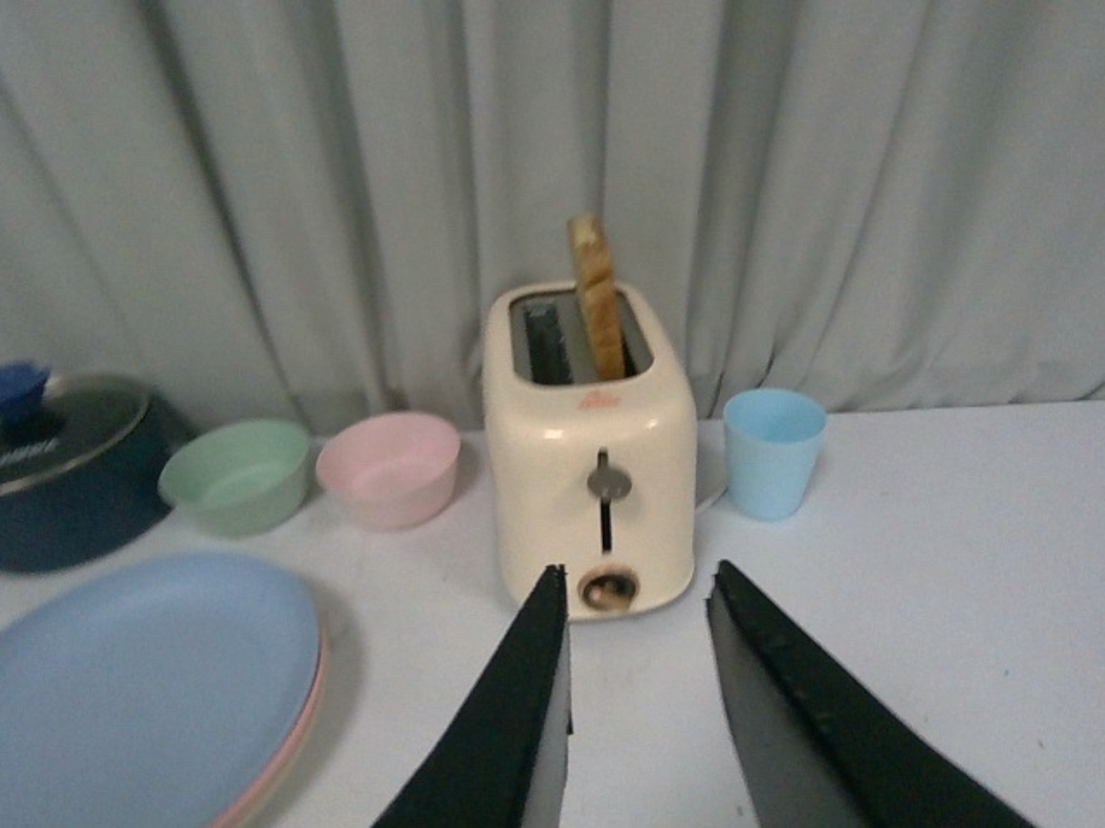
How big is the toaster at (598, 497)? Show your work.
Real size ~ 22.1 cm
Edges: (578, 309), (611, 616)
Apparent size = sqrt((611 - 578)**2 + (616 - 309)**2) = 309 px
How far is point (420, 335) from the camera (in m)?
0.577
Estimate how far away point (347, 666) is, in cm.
45.2
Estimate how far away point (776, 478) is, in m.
0.512
